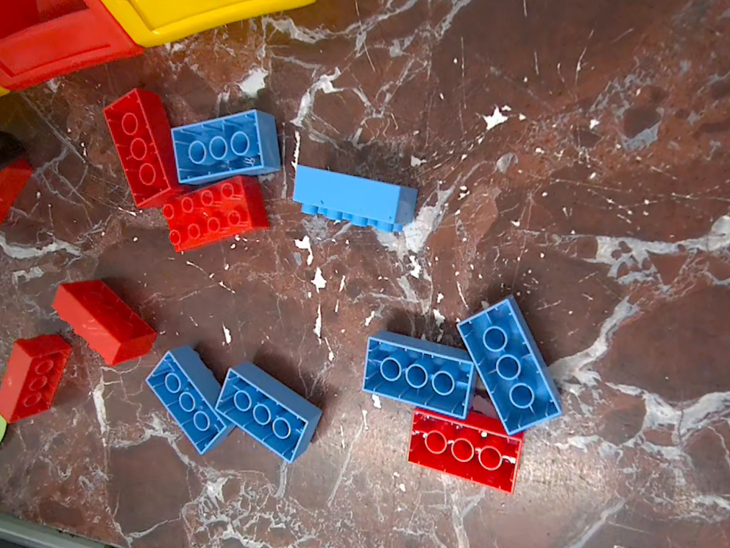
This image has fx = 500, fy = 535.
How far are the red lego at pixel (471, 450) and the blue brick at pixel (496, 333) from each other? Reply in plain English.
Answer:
The estimated distance from the blue brick at pixel (496, 333) to the red lego at pixel (471, 450) is 2.6 inches.
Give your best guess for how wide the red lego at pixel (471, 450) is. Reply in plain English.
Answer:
The red lego at pixel (471, 450) is roughly 1.4 inches across.
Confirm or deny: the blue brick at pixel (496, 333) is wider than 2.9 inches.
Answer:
no
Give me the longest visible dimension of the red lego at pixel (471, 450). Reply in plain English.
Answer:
In real life, the red lego at pixel (471, 450) is about 2.5 inches long.
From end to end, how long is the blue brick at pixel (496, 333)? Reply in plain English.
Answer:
In the real world, the longest dimension of the blue brick at pixel (496, 333) is about 2.5 inches.
